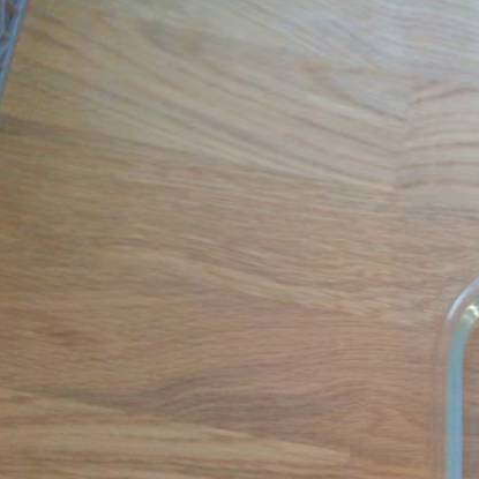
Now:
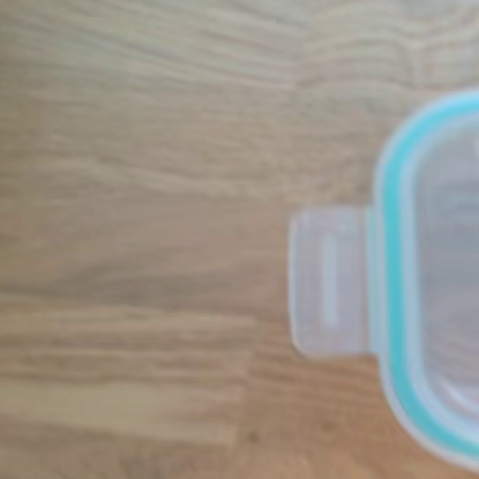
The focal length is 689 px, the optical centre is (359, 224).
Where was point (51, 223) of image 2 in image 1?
[134, 325]
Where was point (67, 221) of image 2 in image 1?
[151, 324]
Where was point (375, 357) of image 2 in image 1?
out of view
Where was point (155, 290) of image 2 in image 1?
[238, 408]
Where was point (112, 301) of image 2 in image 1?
[193, 417]
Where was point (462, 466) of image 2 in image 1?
out of view
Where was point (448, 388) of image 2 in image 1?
out of view
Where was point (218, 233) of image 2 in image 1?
[309, 351]
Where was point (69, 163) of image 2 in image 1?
[157, 261]
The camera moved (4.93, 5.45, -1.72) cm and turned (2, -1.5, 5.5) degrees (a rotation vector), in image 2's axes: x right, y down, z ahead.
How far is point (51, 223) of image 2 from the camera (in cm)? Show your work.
Same point in image 1: (134, 325)
Lens distortion: small
Without the rotation = (134, 325) rotated by (-2, 1.5, -5.5) degrees = (164, 369)
Shift in y = 369 - 223 = 146 px
Pixels from centre = 369 - 224 = 145 px
Depth = (focal length × move down - pixels from centre × move ahead) / shift = (689 × 5.45 - 145 × (-1.72)) / 146 = (3755.05 - (-249.4)) / 146 = 4004.45 / 146 = 27.4 cm
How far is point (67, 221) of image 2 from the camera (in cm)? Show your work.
Same point in image 1: (151, 324)
Lens distortion: small
Without the rotation = (151, 324) rotated by (-2, 1.5, -5.5) degrees = (181, 366)
Shift in y = 366 - 221 = 145 px
Pixels from centre = 366 - 224 = 142 px
Depth = (focal length × move down - pixels from centre × move ahead) / shift = (689 × 5.45 - 142 × (-1.72)) / 145 = (3755.05 - (-244.24)) / 145 = 3999.29 / 145 = 27.6 cm
